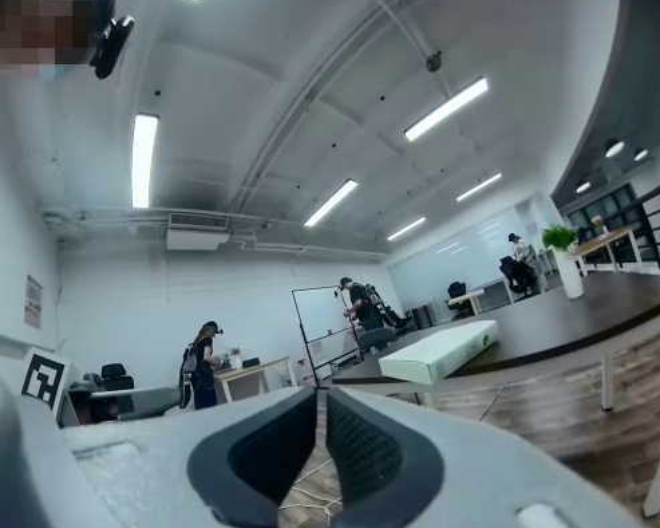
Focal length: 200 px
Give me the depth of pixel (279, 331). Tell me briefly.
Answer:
Roughly 3.80 meters from the viewpoint.
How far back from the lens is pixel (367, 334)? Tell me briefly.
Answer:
Roughly 2.26 meters.
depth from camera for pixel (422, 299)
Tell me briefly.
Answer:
Roughly 5.92 meters.
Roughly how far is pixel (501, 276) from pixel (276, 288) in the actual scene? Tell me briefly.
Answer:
Roughly 5.63 meters.
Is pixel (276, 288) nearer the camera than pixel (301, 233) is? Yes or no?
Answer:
Yes.
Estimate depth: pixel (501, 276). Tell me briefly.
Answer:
4.42 meters from the camera.
